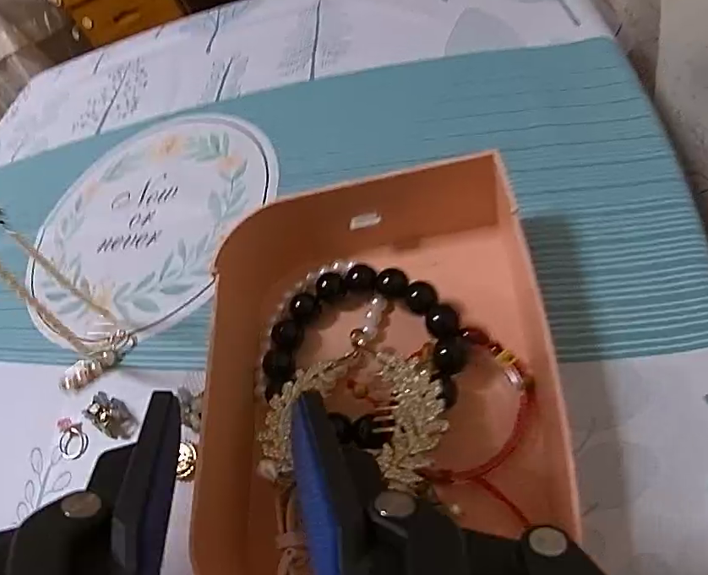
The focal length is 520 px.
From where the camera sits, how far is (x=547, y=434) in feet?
0.58

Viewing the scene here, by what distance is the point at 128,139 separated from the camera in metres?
0.38

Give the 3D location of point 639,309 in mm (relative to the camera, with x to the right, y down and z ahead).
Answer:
(130, 10, 208)

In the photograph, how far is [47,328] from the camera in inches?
11.41

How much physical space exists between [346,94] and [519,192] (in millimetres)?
147

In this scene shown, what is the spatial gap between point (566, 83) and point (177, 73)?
33.4 cm

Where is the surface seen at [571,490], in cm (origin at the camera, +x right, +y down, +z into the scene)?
(6.8, 6.0, 13.8)

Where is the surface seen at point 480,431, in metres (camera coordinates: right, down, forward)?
(0.052, 0.057, 0.197)

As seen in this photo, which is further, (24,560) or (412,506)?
(412,506)

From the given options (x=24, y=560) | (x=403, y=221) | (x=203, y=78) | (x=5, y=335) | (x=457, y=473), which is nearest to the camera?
(x=24, y=560)

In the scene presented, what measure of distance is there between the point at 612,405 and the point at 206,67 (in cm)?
40.6

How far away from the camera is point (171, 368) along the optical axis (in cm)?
25.1

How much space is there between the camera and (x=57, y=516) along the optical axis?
0.07 meters

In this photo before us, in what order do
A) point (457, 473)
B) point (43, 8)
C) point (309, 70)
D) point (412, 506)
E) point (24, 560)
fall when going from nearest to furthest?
point (24, 560)
point (412, 506)
point (457, 473)
point (309, 70)
point (43, 8)

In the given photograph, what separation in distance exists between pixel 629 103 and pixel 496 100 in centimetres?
8.8

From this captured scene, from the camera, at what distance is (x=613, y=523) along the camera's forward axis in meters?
0.17

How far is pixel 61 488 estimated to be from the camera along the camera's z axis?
8.80 inches

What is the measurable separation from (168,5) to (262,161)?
102.9 centimetres

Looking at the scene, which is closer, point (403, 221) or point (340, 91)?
point (403, 221)

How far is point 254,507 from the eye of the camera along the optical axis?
7.19 inches

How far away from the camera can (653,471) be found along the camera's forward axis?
0.559ft

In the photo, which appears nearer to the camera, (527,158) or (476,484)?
(476,484)

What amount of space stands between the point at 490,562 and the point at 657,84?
44.9 cm
